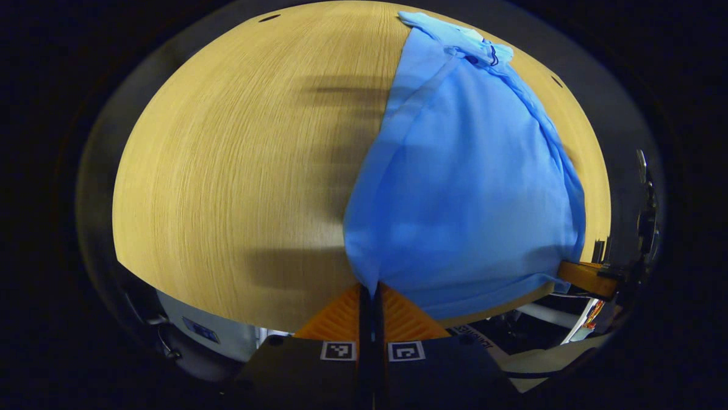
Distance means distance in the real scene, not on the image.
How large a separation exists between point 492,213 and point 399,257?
10.4 centimetres

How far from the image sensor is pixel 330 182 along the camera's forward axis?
15.4 cm

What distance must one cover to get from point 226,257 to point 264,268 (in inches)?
1.67

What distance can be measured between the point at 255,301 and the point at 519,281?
0.283 metres

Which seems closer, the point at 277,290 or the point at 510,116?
the point at 277,290

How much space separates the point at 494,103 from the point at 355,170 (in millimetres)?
198

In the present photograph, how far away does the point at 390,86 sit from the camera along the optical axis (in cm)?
16.5

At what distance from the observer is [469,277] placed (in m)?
0.151

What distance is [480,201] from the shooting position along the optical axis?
0.158 m

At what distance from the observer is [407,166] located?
0.158 meters

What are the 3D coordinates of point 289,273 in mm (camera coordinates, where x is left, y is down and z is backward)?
(63, 64, -146)

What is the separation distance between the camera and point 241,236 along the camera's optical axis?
145mm

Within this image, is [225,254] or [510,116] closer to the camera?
[225,254]

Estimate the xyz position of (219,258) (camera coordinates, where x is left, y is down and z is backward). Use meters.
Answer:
(0.138, 0.056, -0.141)

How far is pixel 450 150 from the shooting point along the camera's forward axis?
0.522ft

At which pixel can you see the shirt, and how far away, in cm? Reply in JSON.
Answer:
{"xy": [468, 188], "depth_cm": 15.8}

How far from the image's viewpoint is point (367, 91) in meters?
0.163
